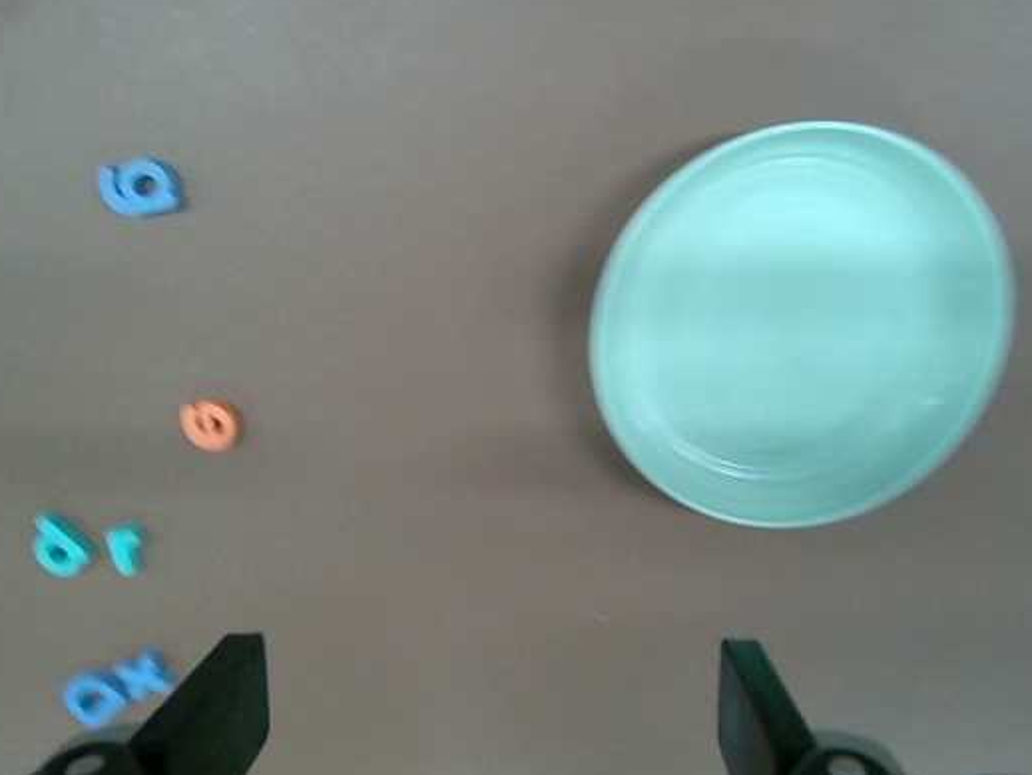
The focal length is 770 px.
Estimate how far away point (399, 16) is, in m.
0.342
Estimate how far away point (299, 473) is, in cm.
40.9
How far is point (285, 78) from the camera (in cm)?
34.9
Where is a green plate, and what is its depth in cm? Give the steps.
Position in the image: (805, 301)
Endpoints: (592, 323), (1011, 323)
Apparent size = 1011 − 592 = 419 px
Real size ≈ 19.9 cm
Distance = focal length × real size / apparent size = 770 × 19.9 / 419 = 36.6 cm
